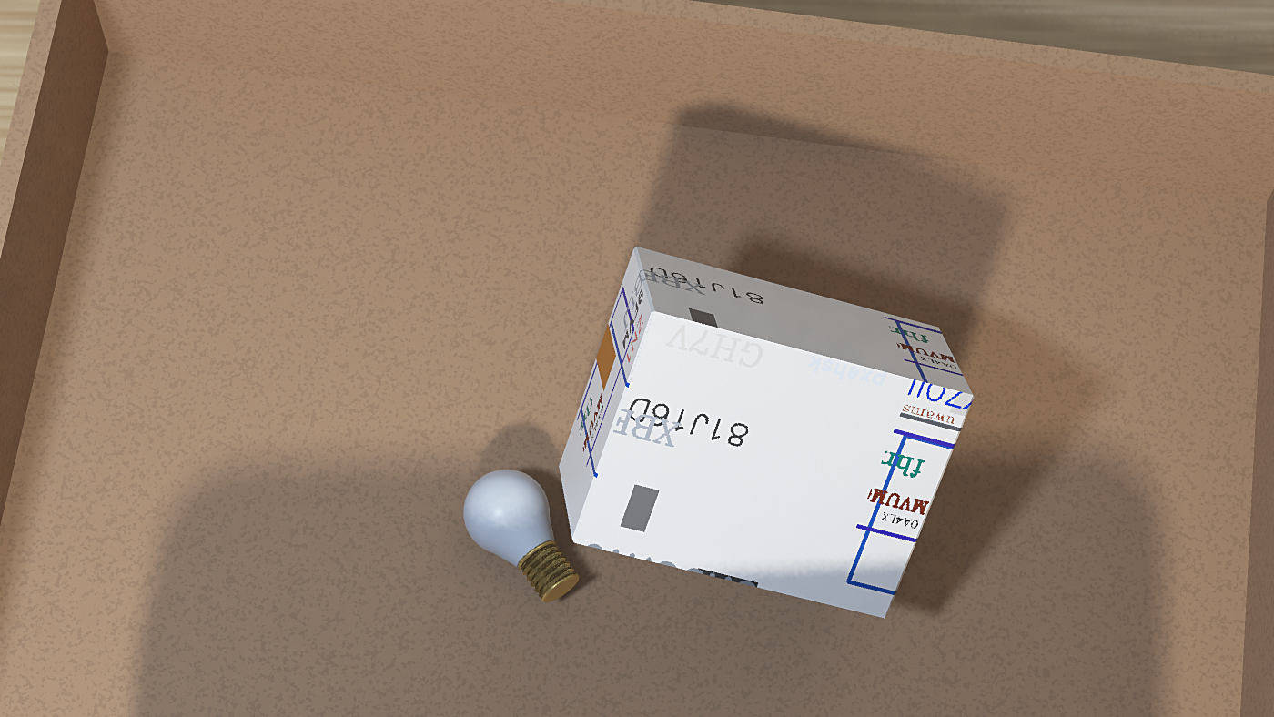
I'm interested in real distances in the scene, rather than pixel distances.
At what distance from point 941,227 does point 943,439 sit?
0.13 metres

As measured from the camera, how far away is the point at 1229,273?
941mm

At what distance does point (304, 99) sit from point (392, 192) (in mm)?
45

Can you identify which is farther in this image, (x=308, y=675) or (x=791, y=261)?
(x=791, y=261)

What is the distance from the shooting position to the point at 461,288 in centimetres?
93.1

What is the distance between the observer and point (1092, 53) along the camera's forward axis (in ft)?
2.92

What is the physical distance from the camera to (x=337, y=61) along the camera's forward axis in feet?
3.10

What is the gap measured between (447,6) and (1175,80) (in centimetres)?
22.7

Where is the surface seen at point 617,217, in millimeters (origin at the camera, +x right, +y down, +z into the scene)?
(-6, -46, 942)

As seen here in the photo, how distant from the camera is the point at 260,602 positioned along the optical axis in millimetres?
889

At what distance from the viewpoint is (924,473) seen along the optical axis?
838 millimetres

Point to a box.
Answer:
(762, 434)

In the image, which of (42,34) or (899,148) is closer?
(42,34)

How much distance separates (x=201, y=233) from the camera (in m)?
0.94

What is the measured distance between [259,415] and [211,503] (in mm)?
33

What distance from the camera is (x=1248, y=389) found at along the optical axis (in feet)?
3.04

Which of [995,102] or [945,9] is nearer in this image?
[995,102]

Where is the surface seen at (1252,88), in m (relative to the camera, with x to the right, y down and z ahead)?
(0.189, -0.083, 0.885)
